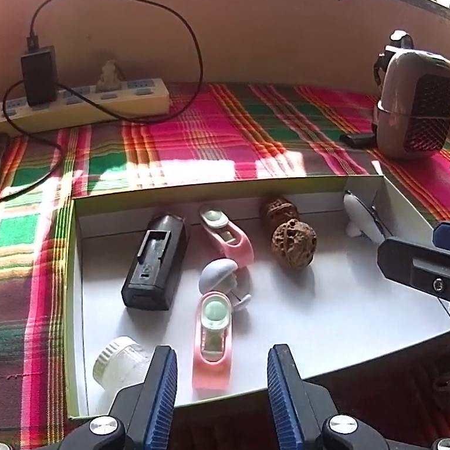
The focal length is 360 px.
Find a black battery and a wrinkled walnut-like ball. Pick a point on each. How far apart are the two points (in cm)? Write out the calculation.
Black battery: pixel (150, 284), depth ≈ 19.2 cm
Wrinkled walnut-like ball: pixel (294, 239), depth ≈ 22.2 cm
Difference across the image ≈ 8.8 cm
Depth difference = 22.2 − 19.2 = 3.0 cm
Distance = √(difference across the image² + depth difference²) = √(8.8² + 3.0²) = 9.3 cm
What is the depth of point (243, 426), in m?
0.163
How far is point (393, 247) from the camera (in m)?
0.141
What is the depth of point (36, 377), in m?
0.169
